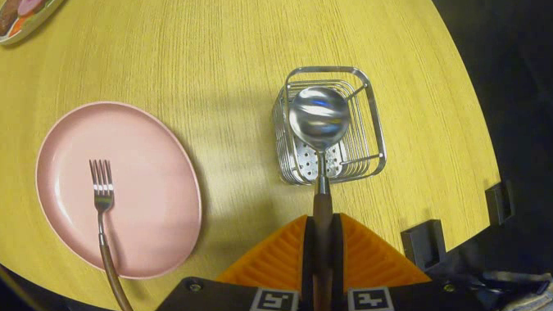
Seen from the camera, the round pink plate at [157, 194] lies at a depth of 24.5 centimetres.
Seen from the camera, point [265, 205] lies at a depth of 27.1 centimetres.
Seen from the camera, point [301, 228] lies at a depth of 13.2 centimetres.
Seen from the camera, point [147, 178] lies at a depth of 24.5 centimetres.
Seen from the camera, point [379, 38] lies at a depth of 32.5 centimetres.
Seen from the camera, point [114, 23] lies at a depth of 26.0 centimetres.
